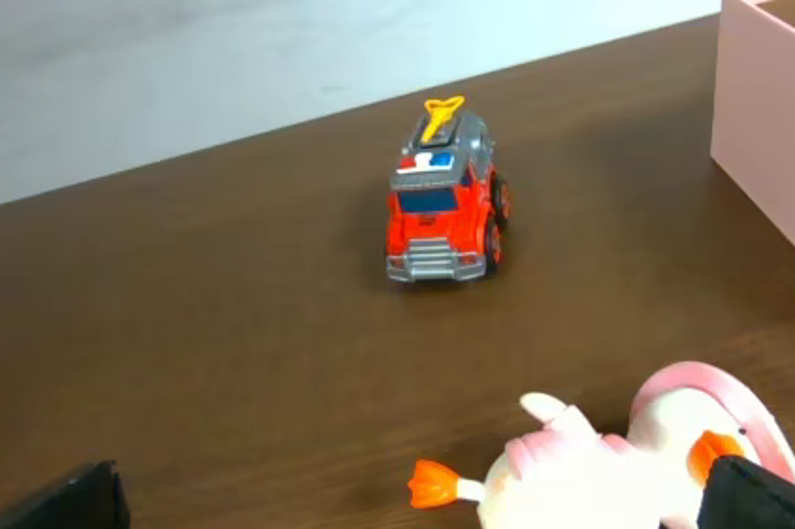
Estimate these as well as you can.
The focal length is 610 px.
[INFO] closer object to fingertips the pink-and-white duck toy vs the red toy fire truck: The pink-and-white duck toy.
